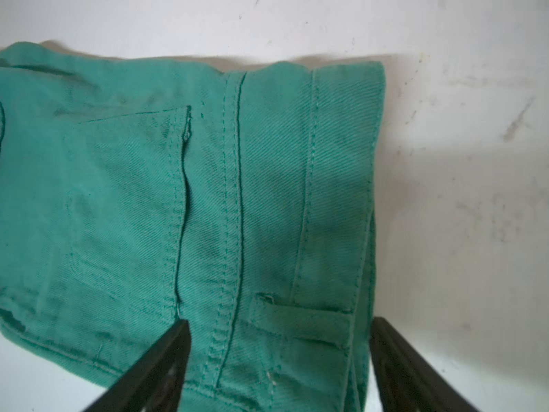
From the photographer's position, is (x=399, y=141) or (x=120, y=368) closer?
(x=399, y=141)

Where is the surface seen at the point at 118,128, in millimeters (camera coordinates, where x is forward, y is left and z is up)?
(157, 106, 49)

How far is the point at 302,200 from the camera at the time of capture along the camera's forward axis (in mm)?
123

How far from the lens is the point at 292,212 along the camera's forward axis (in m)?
0.12

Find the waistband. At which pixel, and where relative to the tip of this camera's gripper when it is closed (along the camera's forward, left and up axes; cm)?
(338,179), offset (2.1, -3.2, 6.1)

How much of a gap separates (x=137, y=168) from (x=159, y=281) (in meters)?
0.07

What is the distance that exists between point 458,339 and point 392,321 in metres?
0.03

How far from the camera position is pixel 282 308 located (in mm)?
128

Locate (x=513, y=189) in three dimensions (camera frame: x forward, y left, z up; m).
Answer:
(0.108, -0.114, 0.007)

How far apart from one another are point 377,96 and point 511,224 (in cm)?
8.5

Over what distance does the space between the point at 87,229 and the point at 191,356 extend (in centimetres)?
11.3

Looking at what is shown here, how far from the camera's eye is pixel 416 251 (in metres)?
0.12

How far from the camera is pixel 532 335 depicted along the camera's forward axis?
0.10 meters

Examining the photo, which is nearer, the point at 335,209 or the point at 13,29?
the point at 335,209

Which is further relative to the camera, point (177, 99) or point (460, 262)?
point (177, 99)

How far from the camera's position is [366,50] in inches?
5.11

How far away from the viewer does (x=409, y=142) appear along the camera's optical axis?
121 mm

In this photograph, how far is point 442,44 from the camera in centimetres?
12.0
